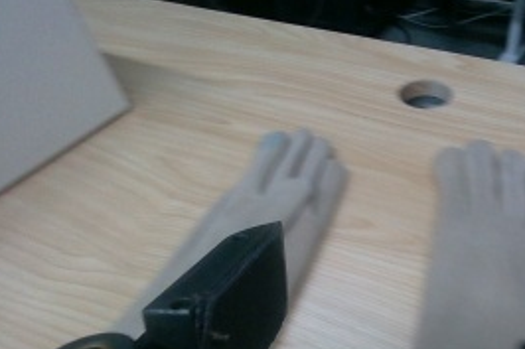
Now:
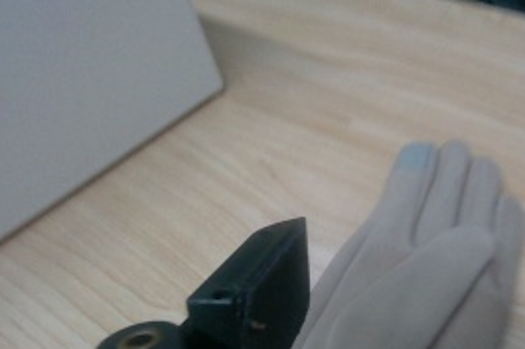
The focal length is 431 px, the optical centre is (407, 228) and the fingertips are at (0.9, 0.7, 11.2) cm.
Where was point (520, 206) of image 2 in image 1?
[344, 166]
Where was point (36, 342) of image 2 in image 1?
out of view
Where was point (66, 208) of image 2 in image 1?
out of view
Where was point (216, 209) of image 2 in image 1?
[121, 191]
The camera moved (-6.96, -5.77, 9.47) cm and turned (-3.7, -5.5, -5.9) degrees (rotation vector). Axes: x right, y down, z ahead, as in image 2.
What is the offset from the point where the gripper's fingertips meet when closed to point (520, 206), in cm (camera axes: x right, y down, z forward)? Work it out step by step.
Match in image 1: (344, 166)
Lens distortion: small
With the camera's turn undone = (344, 166) rotated by (3.7, 5.5, 5.9) degrees = (393, 134)
Disparity in x = 393 - 520 = -127 px
Pixels from centre = 393 - 407 = -14 px
Depth = (focal length × move right - pixels from centre × move ahead) / disparity = (431 × (-6.96) - (-14) × 9.47) / (-127) = (-2999.76 - (-132.58)) / (-127) = -2867.18 / (-127) = 22.6 cm
Right of the camera = (x - centre x) × depth / focal length = (520 - 407) × 22.6 / 431 = 5.9 cm
Down from the camera = (y - centre y) × depth / focal length = (206 - 228) × 22.6 / 431 = -1.2 cm
From the fingertips = (right, down, depth) - fingertips = (5.9, -1.2, 22.6) - (0.9, 0.7, 11.2) = (5.0, -1.9, 11.4) cm
Between the fingers? no
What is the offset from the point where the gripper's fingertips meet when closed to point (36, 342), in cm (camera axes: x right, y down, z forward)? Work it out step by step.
Match in image 1: out of view, so can't triangulate
Estimated depth ≈ 18.8 cm
Right of the camera ≈ -16.4 cm
Down from the camera ≈ 5.0 cm
From the fingertips = (right, down, depth) - fingertips = (-16.4, 5.0, 18.8) - (0.9, 0.7, 11.2) = (-17.3, 4.3, 7.6) cm
Between the fingers? no
